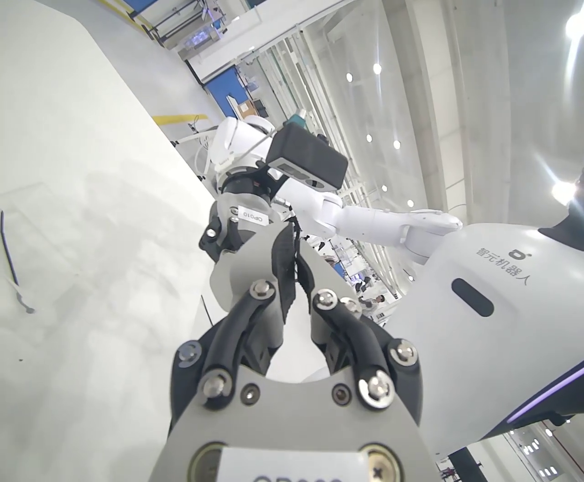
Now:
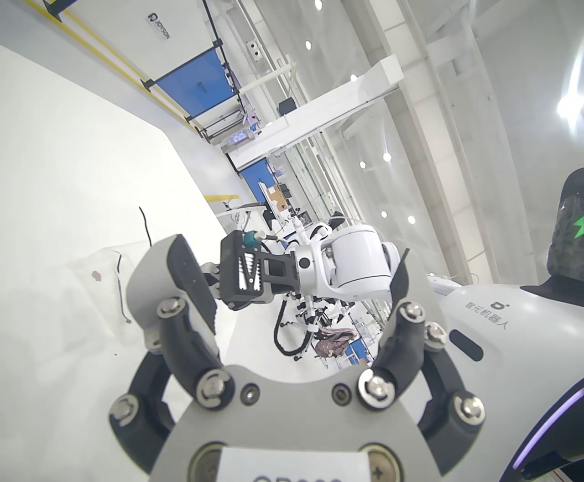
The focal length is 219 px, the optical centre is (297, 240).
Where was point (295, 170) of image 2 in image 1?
[271, 82]
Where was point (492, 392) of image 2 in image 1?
[499, 352]
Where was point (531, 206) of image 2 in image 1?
[520, 134]
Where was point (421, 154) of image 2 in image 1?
[415, 67]
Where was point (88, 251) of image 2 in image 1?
out of view
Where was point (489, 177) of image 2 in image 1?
[483, 99]
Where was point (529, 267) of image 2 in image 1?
[503, 196]
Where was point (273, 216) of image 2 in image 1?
hidden
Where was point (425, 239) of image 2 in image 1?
[408, 166]
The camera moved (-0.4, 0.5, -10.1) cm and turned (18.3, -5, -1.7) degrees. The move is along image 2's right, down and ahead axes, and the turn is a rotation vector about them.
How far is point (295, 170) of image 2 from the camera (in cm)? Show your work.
Same point in image 1: (271, 82)
Lens distortion: small
Corrected for the turn = (271, 82) rotated by (-18.3, 5, 1.7) degrees = (296, 171)
Disparity in x = 296 - 295 = 1 px, too small to triangulate
Depth ≈ 619.7 cm
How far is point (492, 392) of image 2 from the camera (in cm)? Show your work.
Same point in image 1: (499, 352)
Lens distortion: too large to triangulate
Depth ≈ 27.0 cm
